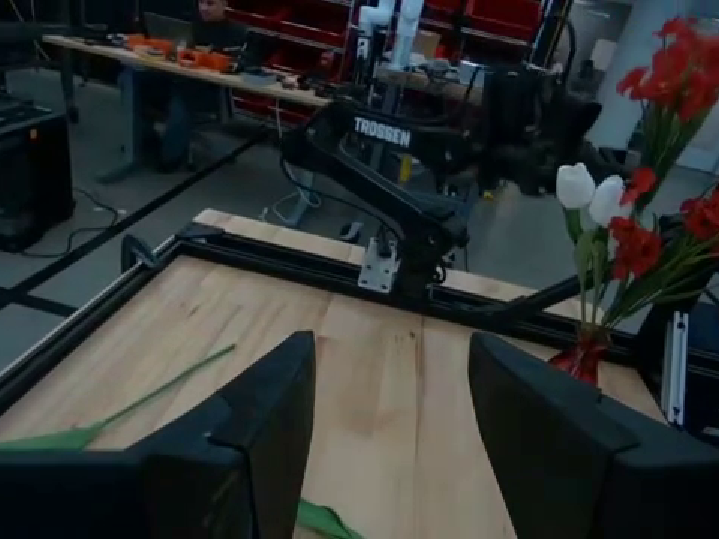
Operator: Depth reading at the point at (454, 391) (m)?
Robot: 0.60 m.
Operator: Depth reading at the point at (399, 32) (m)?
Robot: 2.53 m.
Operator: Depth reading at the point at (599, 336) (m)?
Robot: 0.57 m.
